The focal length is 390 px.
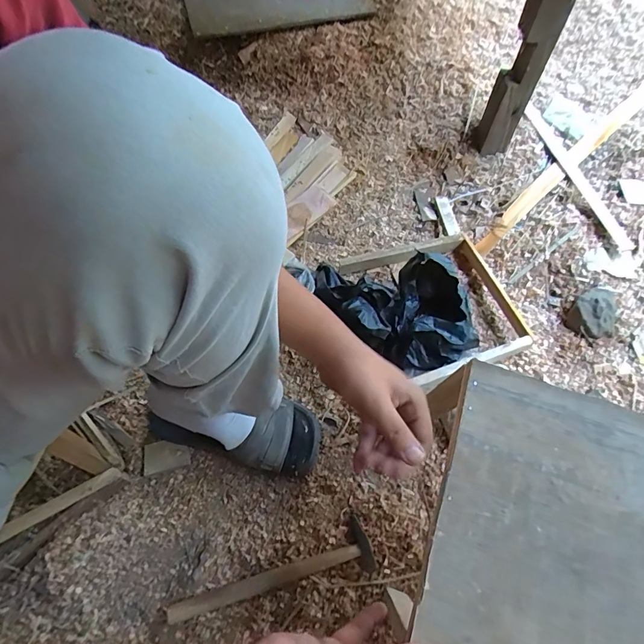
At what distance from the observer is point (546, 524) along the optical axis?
32.5 centimetres

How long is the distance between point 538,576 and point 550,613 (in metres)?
0.025

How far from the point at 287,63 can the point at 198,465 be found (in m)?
0.896

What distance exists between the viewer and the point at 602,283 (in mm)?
736

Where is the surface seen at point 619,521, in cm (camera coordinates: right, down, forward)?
(25.0, 16.8, 32.7)

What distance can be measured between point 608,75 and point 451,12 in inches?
20.26

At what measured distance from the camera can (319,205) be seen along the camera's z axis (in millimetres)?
815

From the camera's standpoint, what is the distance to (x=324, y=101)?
2.997 ft

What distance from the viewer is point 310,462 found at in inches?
23.53

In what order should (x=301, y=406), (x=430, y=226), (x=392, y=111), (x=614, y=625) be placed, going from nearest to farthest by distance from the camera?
(x=614, y=625) → (x=301, y=406) → (x=430, y=226) → (x=392, y=111)

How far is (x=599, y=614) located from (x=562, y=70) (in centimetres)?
138.5

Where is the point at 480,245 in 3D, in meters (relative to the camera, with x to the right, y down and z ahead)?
(0.322, -0.156, 0.790)

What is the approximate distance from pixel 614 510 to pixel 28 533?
76.1 cm

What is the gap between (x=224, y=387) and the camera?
371 millimetres

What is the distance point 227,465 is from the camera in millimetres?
638

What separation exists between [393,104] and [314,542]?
94.1 centimetres

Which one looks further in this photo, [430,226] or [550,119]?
[550,119]

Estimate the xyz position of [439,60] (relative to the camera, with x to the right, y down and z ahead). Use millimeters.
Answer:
(291, -647, 965)

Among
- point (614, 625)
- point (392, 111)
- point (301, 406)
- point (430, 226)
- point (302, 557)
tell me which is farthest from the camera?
point (392, 111)

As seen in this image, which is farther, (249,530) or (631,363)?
(631,363)

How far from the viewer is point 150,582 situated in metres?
0.565

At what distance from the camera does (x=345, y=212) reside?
865 mm

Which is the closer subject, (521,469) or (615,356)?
(521,469)
